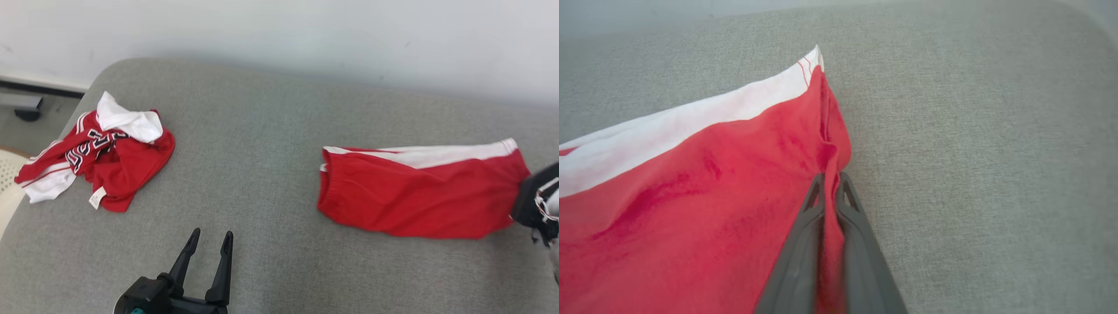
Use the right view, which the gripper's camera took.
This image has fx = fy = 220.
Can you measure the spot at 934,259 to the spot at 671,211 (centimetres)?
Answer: 16.3 centimetres
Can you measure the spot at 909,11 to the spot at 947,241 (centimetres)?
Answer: 20.6 centimetres
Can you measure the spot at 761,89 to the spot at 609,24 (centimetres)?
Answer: 39.1 centimetres
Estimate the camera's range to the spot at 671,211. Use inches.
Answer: 5.0 inches
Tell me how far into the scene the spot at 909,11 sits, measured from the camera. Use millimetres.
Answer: 195 millimetres
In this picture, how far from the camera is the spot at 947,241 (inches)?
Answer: 5.1 inches
